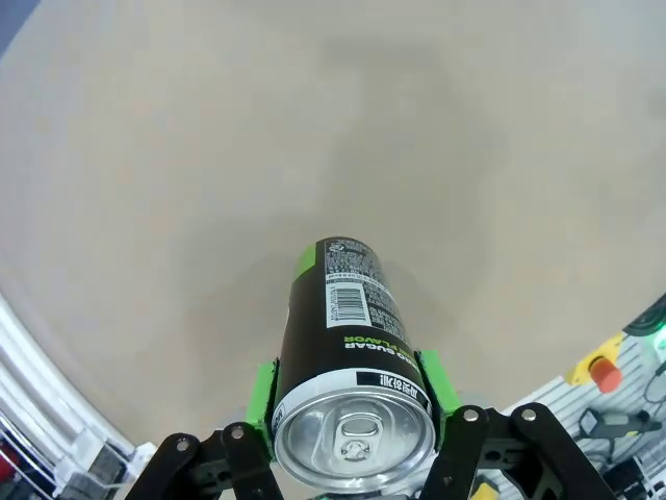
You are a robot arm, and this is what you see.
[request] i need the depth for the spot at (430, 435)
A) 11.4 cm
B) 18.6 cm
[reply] A
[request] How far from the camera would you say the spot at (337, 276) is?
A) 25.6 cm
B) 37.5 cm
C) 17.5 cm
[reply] C
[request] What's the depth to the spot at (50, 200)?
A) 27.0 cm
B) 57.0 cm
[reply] A
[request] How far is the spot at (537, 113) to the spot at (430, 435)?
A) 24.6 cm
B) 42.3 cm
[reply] A
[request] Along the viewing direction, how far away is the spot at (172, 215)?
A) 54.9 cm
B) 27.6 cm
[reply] B
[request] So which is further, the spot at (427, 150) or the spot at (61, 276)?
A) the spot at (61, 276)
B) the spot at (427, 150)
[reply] A
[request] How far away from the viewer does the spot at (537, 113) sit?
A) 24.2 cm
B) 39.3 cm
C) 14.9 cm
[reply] A
